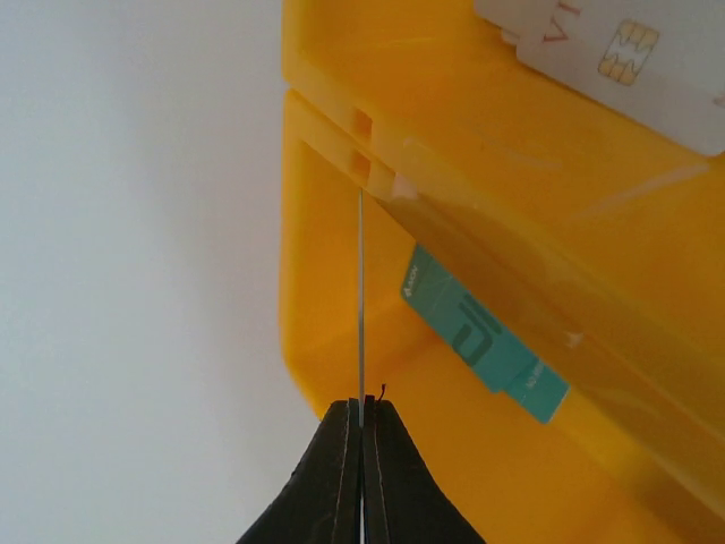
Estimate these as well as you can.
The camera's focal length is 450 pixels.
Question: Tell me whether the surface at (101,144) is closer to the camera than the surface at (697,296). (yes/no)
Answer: No

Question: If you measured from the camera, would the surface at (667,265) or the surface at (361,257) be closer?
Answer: The surface at (667,265) is the nearer one.

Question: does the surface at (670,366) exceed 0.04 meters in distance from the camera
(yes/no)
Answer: Yes

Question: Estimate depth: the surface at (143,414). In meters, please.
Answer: I'd say 0.217 meters.

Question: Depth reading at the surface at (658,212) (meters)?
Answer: Depth: 0.078 meters.

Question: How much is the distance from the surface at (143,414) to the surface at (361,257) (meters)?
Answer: Just about 0.141 meters.

